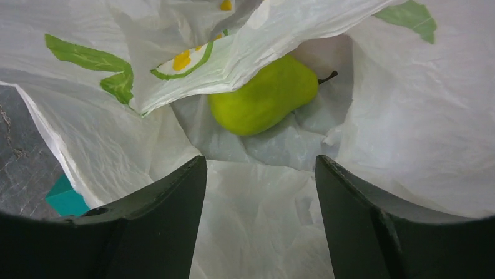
Which side of the teal block at 65,200 needs a block so the green pear-shaped fruit at 248,109 can't slide sideways into it, right or left, from the camera's view?
Answer: right
To set a cup at the far right of the pair in the image, next to which object should it go, the teal block at 65,200 or the green pear-shaped fruit at 248,109?
Answer: the green pear-shaped fruit
If you scatter-plot the objects' pixel coordinates on matplotlib's default y-up axes without inverting them, which of the green pear-shaped fruit at 248,109 or the teal block at 65,200 is plotted lower?
Answer: the green pear-shaped fruit
